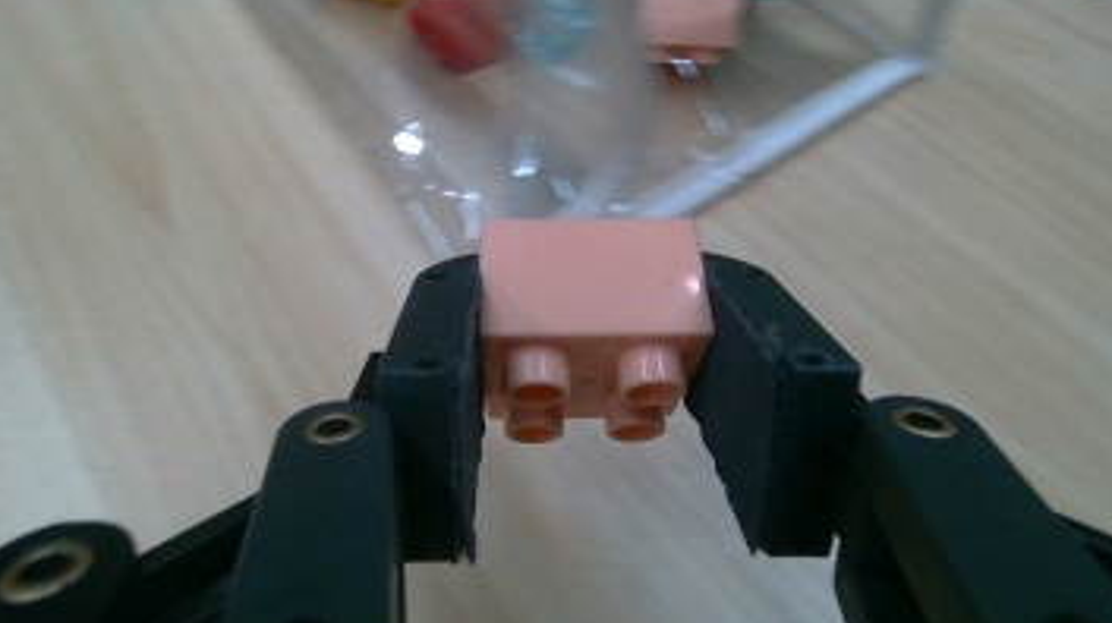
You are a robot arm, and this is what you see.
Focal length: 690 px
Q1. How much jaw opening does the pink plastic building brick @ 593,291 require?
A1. 26 mm.

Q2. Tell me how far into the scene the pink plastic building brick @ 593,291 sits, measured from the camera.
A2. 82 mm.

